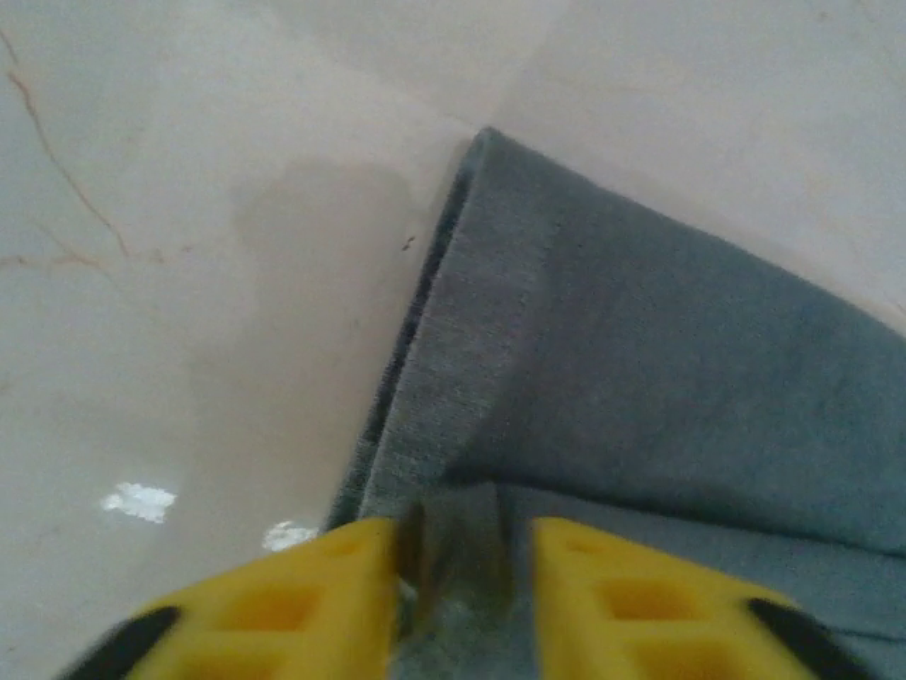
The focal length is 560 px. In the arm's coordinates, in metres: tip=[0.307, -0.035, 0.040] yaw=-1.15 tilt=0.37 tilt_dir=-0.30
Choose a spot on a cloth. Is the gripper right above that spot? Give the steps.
Cloth: at (602, 361)
Spot straight below the gripper: (463, 546)
Gap right in the image ≈ 0.036 m
Gap up in the image ≈ 0.026 m
Image right, in the arm's axes = (cos(yaw), sin(yaw)) = (cos(-1.15), sin(-1.15)) = (0.408, -0.913)
Image up, in the arm's axes = (-sin(yaw), cos(yaw)) = (0.913, 0.408)
Move = gap right * image right + gap up * image up = 0.036 * (0.408, -0.913) + 0.026 * (0.913, 0.408) = (0.038, -0.022) m
New position = tip + move = (0.307, -0.035) + (0.038, -0.022) = (0.345, -0.057) m
Distance to move = sqrt(0.038^2 + (-0.022)^2) = 0.044 m
Lined up (within 0.02 m)? 0.044 >= 0.02, so no
